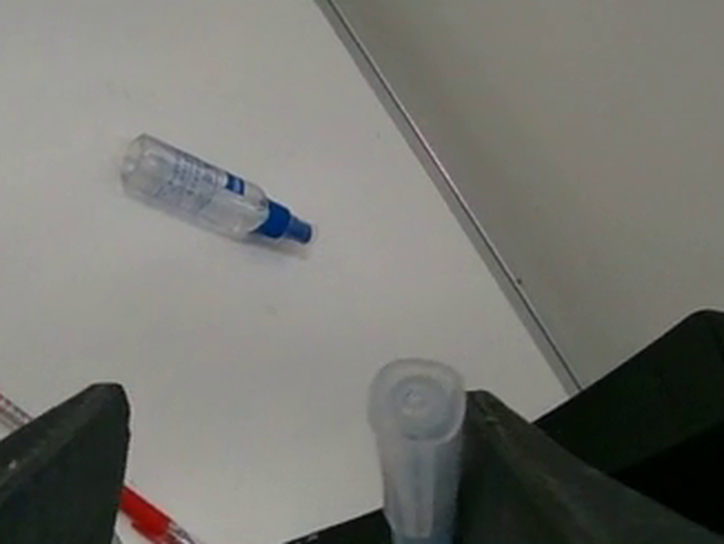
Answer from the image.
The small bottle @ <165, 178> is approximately 3.3 centimeters in width.
